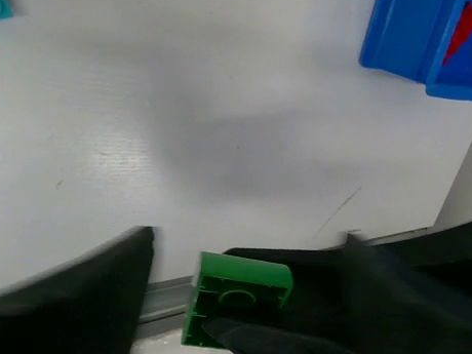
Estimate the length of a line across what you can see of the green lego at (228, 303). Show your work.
Real size ≈ 3.1 cm
Opposite edges: (190, 297), (275, 311)
Apparent size = √((275 − 190)² + (311 − 297)²) = 86 px
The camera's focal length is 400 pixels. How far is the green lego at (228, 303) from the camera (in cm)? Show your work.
Distance from the camera = focal length × real size ÷ apparent size = 400 × 3.1 ÷ 86 = 14.4 cm
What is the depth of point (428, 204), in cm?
60.2
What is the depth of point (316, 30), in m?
0.34
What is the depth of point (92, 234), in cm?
32.0
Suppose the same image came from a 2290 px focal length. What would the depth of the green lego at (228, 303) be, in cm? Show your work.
Distance from the camera = focal length × real size ÷ apparent size = 2290 × 3.1 ÷ 86 = 82.5 cm
